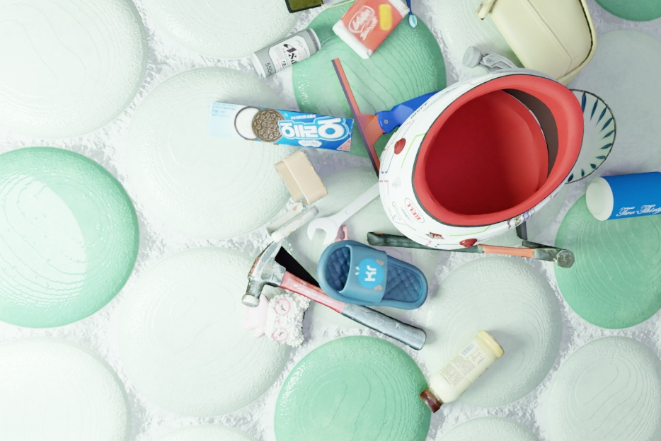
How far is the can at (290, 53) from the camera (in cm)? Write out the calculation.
Edges: (254, 68), (318, 37)
Real size ≈ 11.4 cm
Apparent size = sqrt((318 - 254)^2 + (68 - 37)^2) = 71 px
Focal length ≈ 650 px
Depth = focal length * real size / apparent size = 650 * 11.4 / 71 = 104.4 cm
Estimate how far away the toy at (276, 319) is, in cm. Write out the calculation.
Edges: (243, 308), (308, 308)
Real size ≈ 10.4 cm
Apparent size = 308 - 243 = 65 px
Depth = focal length * real size / apparent size = 650 * 10.4 / 65 = 104.0 cm
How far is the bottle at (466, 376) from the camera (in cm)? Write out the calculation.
Edges: (425, 404), (495, 339)
Real size ≈ 16.5 cm
Apparent size = sqrt((495 - 425)^2 + (404 - 339)^2) = 96 px
Depth = focal length * real size / apparent size = 650 * 16.5 / 96 = 111.7 cm
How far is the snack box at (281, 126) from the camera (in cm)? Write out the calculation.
Edges: (209, 118), (352, 136)
Real size ≈ 23.0 cm
Apparent size = sqrt((352 - 209)^2 + (136 - 118)^2) = 144 px
Depth = focal length * real size / apparent size = 650 * 23.0 / 144 = 103.8 cm
